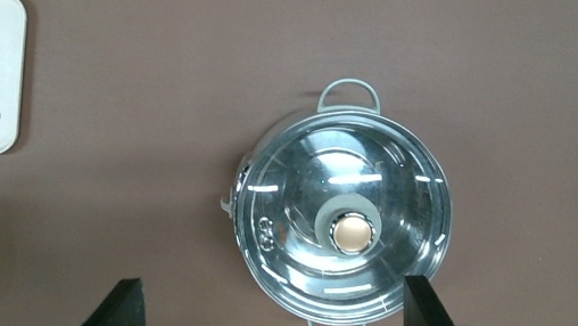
From the jaws, how far left or right is the pot near (x=339, y=206)?
Right by 2.0 inches.
What's the approach-axis offset to the pot near (x=339, y=206) from the fingertips?
11.2 inches.
